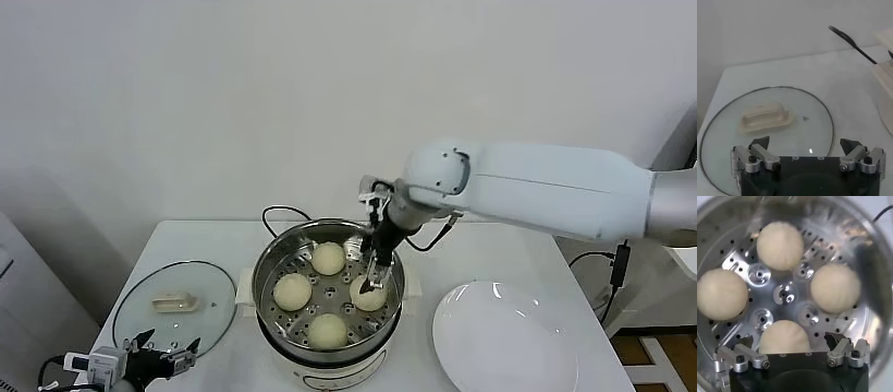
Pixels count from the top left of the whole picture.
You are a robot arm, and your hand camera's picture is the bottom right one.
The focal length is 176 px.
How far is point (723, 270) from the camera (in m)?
0.251
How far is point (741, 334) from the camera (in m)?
0.267
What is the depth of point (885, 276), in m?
0.241
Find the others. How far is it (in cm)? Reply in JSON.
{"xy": [779, 245], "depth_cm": 25.5}
